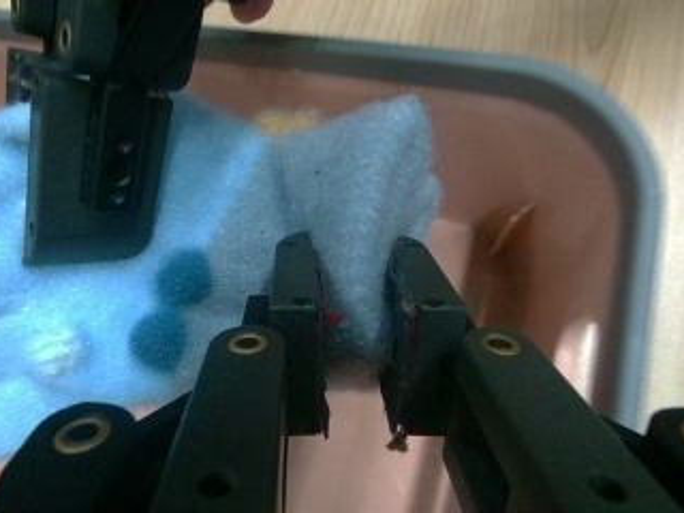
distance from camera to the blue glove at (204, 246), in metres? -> 0.114 m
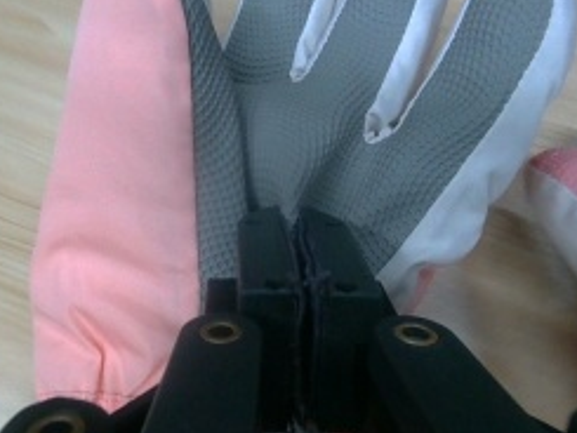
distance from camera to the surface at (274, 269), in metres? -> 0.088 m
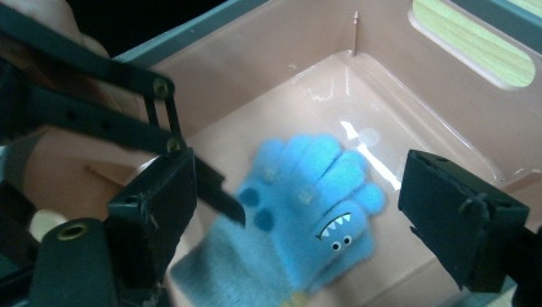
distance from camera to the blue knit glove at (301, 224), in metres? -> 0.168 m
